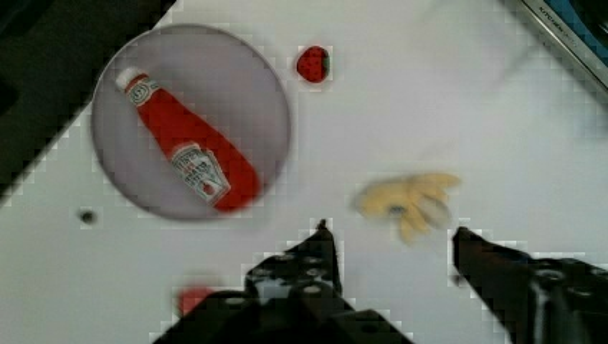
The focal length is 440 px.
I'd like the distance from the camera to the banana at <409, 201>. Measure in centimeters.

57.6 cm

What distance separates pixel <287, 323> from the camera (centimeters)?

10.3 cm

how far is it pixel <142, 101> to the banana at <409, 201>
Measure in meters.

0.359 m

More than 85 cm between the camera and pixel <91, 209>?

no

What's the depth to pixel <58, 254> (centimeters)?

56.4 cm

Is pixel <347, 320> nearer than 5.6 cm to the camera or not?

no

